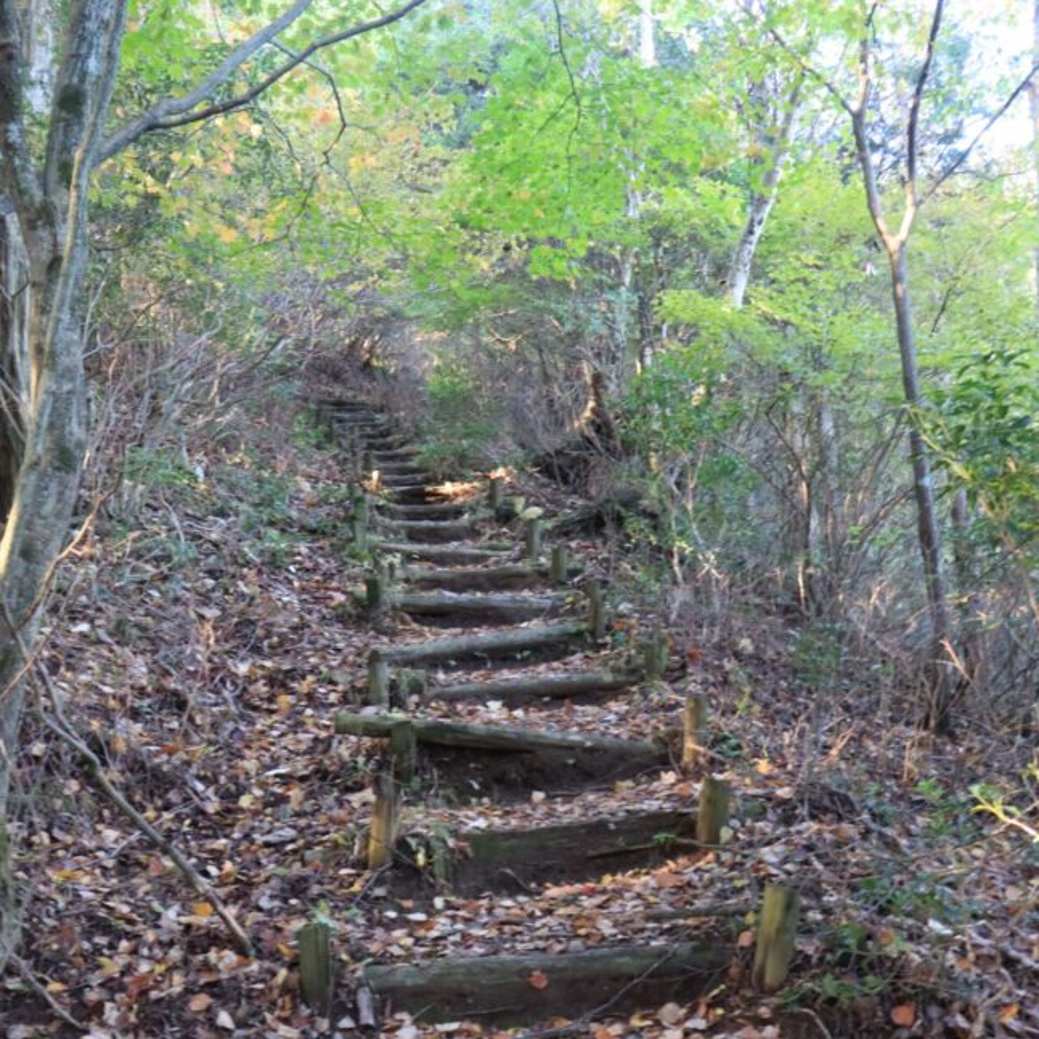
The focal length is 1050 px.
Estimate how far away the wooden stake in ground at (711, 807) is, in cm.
566.2
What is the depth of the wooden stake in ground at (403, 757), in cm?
658.6
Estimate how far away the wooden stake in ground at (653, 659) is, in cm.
793.0
